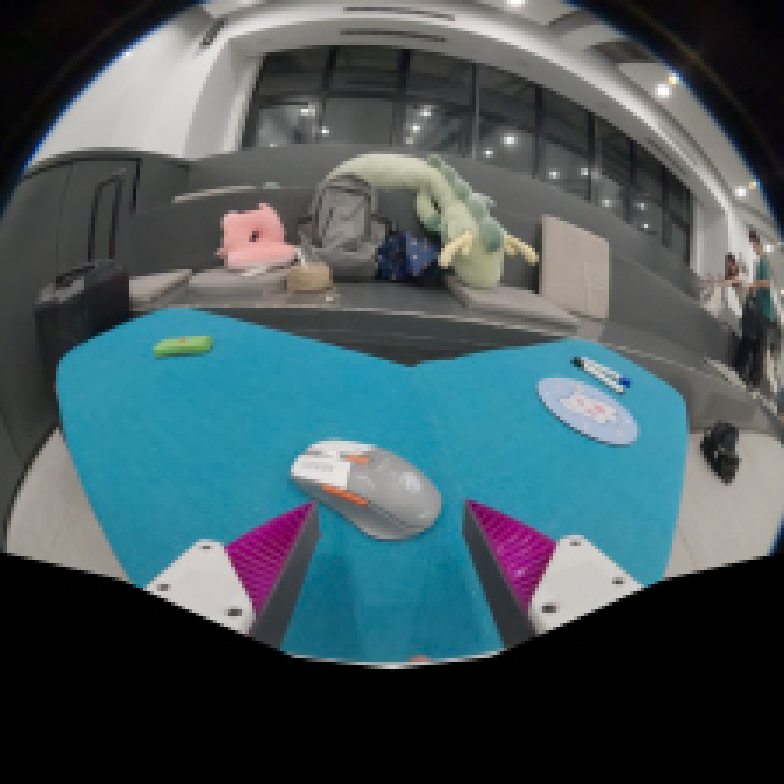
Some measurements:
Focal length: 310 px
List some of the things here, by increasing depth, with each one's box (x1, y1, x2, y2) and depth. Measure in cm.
- gray computer mouse: [290, 441, 441, 539]; 21.6 cm
- round blue coaster: [539, 378, 637, 444]; 41.3 cm
- green object: [154, 336, 214, 357]; 43.5 cm
- beige cushion: [189, 266, 287, 301]; 81.5 cm
- beige cushion: [130, 270, 192, 304]; 83.0 cm
- tan pouch: [287, 262, 332, 290]; 88.8 cm
- green dragon plush toy: [326, 154, 539, 287]; 94.7 cm
- beige cushion: [444, 276, 581, 329]; 101.7 cm
- gray backpack: [298, 175, 385, 280]; 101.8 cm
- pink neck pillow: [217, 203, 294, 270]; 102.4 cm
- dark blue bag: [378, 228, 441, 284]; 110.9 cm
- beige cushion: [539, 217, 609, 318]; 120.8 cm

